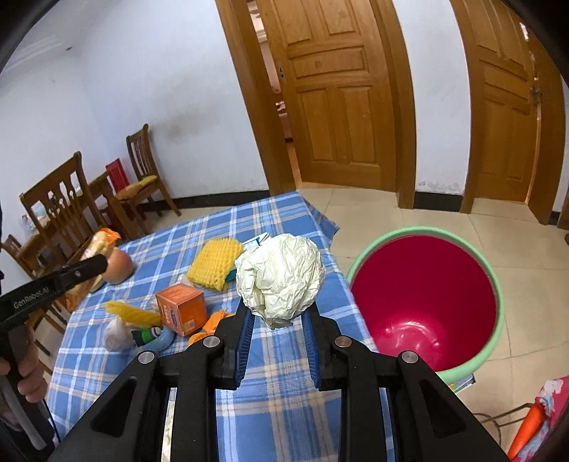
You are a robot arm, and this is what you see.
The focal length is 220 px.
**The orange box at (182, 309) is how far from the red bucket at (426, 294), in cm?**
~42.0 cm

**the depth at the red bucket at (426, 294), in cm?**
~35.5 cm

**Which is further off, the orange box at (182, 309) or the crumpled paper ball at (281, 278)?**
The orange box

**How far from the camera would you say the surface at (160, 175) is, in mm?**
~1783 mm

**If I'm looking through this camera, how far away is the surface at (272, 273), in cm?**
~10.2 cm

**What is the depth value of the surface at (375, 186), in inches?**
~56.8 in

